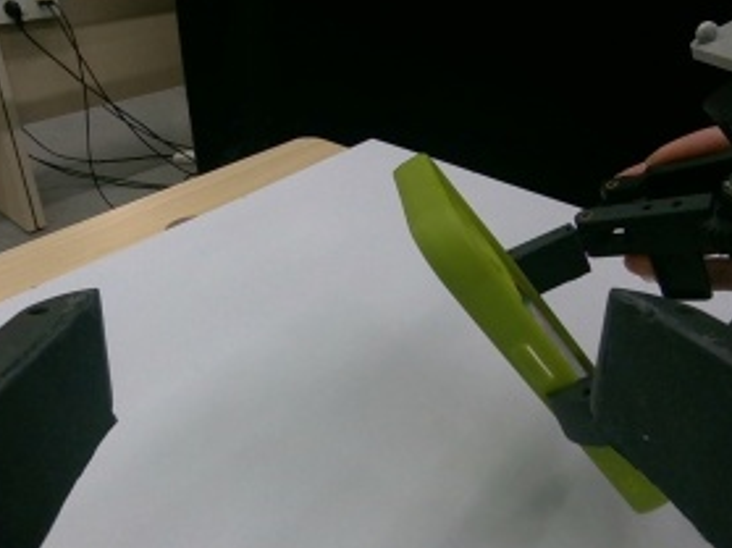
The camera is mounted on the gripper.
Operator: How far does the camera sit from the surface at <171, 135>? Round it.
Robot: 2.2 meters
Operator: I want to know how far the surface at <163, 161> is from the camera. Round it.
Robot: 2.0 meters
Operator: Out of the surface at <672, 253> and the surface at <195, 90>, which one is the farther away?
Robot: the surface at <195, 90>
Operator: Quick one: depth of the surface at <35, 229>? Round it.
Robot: 1.6 meters
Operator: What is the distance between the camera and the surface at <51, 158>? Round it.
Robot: 2.0 meters
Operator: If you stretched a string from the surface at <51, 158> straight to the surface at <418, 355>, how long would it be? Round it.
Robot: 2.1 meters
